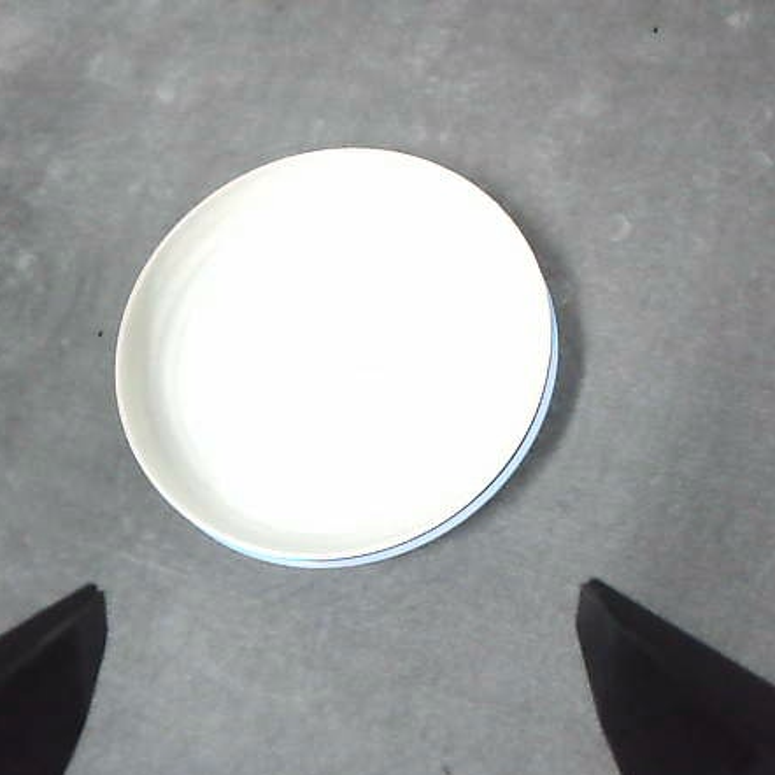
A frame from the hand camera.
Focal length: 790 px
What's the white plate at pixel (332, 351)'s width?
203 millimetres.

What distance is the blue plate at pixel (547, 377) from the camera at?
336 millimetres.

Please give distance of the blue plate at pixel (547, 377) from the white plate at pixel (332, 351).
108 millimetres.

